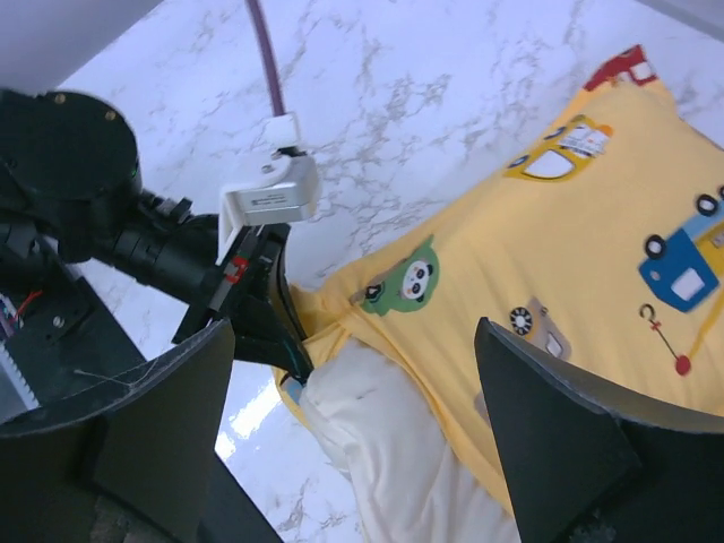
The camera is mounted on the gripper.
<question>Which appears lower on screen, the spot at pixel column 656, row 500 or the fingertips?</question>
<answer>The spot at pixel column 656, row 500.</answer>
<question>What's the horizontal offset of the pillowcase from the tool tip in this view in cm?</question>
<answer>13.6 cm right.</answer>
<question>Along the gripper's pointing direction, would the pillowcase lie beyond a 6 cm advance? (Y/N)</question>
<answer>Y.</answer>
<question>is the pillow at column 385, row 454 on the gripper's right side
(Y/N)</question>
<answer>Y.</answer>
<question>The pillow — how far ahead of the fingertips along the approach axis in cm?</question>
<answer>0.5 cm.</answer>
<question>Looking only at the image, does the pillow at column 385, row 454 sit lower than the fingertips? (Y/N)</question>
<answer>Y.</answer>
